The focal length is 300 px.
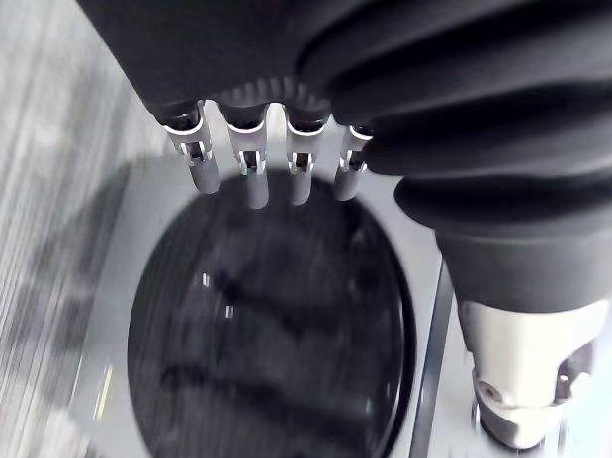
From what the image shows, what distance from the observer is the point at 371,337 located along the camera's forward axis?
1.098ft

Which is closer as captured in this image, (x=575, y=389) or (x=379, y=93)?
(x=379, y=93)

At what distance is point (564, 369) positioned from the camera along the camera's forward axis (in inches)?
6.06

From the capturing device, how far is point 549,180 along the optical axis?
0.07m

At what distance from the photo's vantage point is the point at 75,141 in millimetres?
589

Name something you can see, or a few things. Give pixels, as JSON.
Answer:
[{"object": "dark door glass", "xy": [274, 340]}]

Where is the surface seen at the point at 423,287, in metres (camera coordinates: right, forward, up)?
(0.125, 0.313, -0.063)

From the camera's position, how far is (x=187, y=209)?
56.3 cm

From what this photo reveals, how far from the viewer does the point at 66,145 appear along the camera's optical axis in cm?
57.7

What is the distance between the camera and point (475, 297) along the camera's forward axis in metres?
0.13

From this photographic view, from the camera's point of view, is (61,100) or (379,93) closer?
(379,93)

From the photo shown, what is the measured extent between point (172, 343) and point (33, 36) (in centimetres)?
57.7

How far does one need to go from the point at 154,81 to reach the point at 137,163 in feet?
2.29

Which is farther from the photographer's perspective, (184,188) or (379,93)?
(184,188)

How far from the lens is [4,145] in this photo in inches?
19.80

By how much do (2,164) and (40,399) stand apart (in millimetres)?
436

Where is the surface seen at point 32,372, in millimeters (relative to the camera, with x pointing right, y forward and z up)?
(-509, 548, -268)

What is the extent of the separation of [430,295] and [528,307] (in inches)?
7.82
